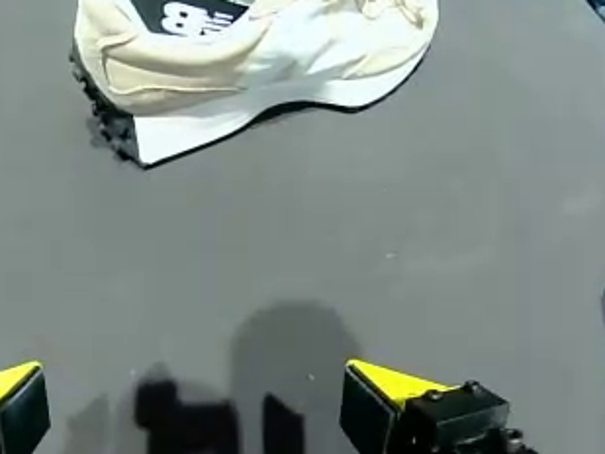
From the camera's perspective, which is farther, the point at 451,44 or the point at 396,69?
the point at 451,44

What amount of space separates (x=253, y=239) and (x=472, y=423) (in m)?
0.186

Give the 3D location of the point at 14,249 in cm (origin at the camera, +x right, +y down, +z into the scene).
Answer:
(-17.8, 1.5, 21.4)

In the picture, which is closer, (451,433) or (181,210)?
(451,433)

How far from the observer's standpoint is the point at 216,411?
203 millimetres

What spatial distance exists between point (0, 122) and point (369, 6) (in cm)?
28.3

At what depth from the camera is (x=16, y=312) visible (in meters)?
0.200

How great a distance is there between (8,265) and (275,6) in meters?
0.222

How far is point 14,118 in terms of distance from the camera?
250 mm

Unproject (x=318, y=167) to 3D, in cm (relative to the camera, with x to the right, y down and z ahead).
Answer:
(1.1, -3.9, 27.2)

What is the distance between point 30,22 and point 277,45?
260 millimetres

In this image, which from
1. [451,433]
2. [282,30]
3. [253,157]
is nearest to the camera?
[451,433]

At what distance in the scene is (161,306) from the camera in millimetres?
220

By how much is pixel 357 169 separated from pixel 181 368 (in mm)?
168

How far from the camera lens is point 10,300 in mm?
202

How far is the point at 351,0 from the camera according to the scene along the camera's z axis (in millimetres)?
233

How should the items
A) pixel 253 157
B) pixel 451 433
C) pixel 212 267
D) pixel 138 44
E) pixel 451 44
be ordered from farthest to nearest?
pixel 451 44 > pixel 253 157 > pixel 212 267 > pixel 138 44 > pixel 451 433

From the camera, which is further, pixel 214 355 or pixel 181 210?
pixel 181 210

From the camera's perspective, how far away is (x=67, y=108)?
0.260 meters

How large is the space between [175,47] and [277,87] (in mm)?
79

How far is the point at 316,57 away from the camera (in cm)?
24.2

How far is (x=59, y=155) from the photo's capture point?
0.244 m

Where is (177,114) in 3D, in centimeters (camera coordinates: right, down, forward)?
(-7.3, -6.8, 23.4)
